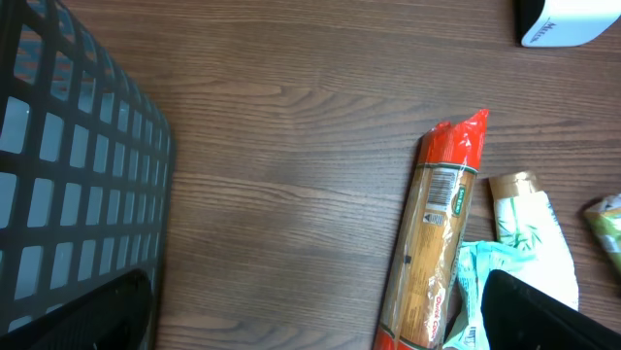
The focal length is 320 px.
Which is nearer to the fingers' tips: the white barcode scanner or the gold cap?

gold cap

